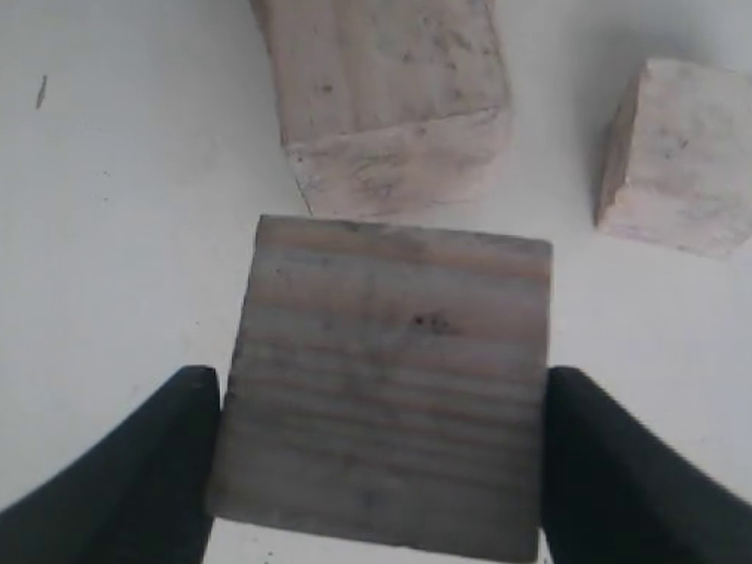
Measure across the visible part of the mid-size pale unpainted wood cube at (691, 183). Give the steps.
Physical size ~ 5.3 cm
Edges: (680, 247), (712, 68)
Apparent size = sqrt((712 - 680)**2 + (247 - 68)**2) = 182 px
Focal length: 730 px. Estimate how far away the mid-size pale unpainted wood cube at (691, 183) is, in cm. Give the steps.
Distance from the camera = focal length * physical size / apparent size = 730 * 5.3 / 182 = 21.3 cm
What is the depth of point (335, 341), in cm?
11.8
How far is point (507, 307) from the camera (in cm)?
11.7
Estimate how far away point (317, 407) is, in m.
0.115
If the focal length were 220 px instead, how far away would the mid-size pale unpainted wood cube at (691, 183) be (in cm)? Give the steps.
Distance from the camera = focal length * physical size / apparent size = 220 * 5.3 / 182 = 6.4 cm
